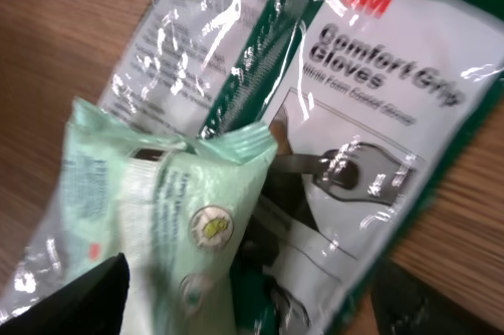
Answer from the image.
In the gripper's own frame, the pale green packet at x=160, y=191's up/down displacement from the approach line is 2 centimeters up.
The lateral move that lines the hand up with the pale green packet at x=160, y=191 is 3 centimeters left.
